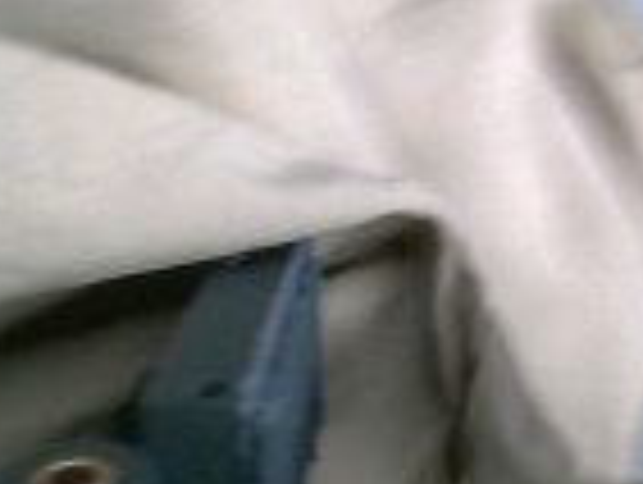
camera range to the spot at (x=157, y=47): 13 centimeters
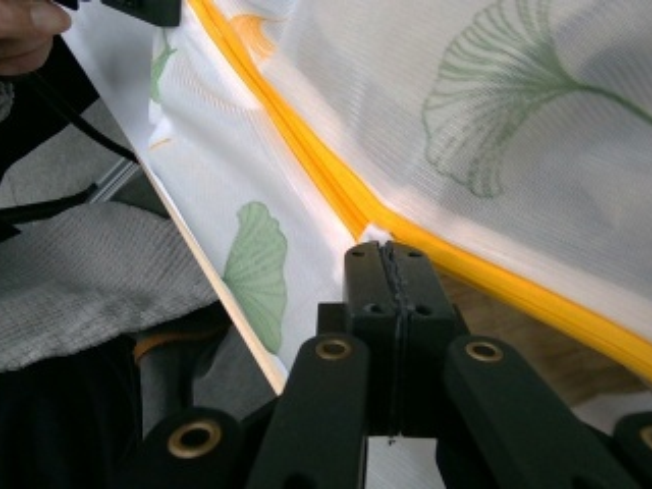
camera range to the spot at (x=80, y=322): 35 centimeters
